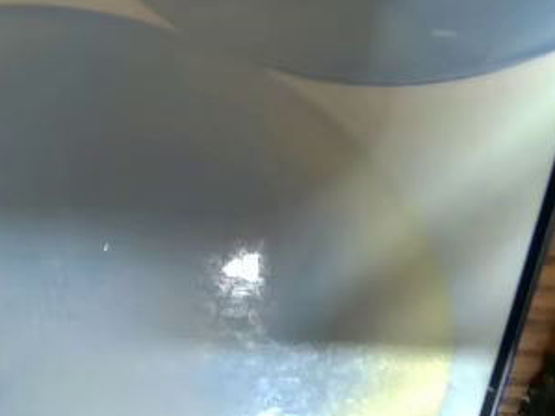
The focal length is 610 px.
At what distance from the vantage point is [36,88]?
68 millimetres

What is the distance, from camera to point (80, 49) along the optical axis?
0.066 m

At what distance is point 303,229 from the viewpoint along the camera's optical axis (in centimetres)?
7.8

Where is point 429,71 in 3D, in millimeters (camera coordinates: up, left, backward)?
(15, -17, -68)

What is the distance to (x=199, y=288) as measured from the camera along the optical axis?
0.083m

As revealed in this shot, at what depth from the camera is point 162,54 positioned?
66 millimetres

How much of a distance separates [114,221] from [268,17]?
0.107ft

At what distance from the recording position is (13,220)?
0.077m

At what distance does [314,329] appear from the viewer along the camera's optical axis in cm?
8.8

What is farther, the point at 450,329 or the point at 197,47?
the point at 450,329

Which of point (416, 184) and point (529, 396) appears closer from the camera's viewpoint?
point (416, 184)

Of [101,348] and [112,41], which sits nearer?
[112,41]

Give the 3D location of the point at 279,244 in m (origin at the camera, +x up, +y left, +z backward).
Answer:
(-0.005, 0.000, -0.080)

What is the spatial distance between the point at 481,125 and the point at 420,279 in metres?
0.024

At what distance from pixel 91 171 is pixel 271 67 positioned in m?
0.026

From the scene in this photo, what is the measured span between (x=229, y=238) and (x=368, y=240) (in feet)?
0.060

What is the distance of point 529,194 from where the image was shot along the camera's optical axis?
0.079 m

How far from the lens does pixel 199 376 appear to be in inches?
3.62

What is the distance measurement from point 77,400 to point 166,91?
54 mm

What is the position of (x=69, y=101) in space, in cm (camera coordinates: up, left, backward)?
(1.2, 2.4, -6.9)
